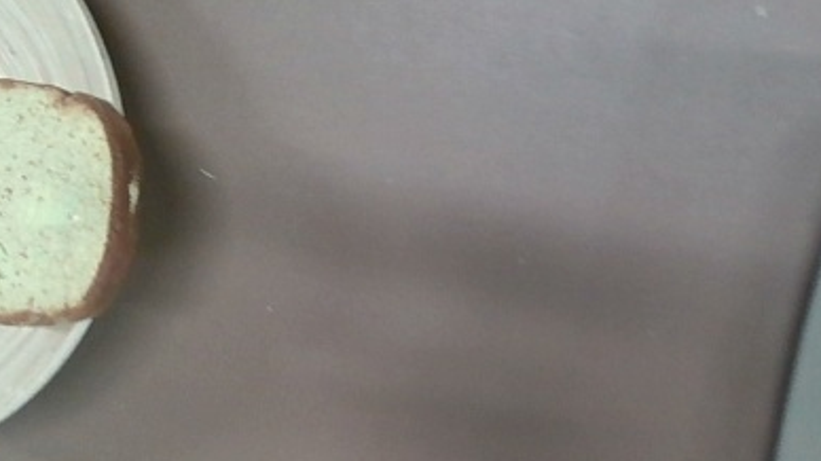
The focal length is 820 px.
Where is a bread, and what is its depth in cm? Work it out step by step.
Position in the image: (9, 227)
Endpoints: (3, 321), (14, 80)
Size in pixels = √((14 − 3)² + (321 − 80)²) = 241 px
True size ≈ 11.8 cm
Distance = focal length × true size / size in pixels = 820 × 11.8 / 241 = 40.1 cm
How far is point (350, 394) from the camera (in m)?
0.463
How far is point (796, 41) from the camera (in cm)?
39.7
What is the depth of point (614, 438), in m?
0.458
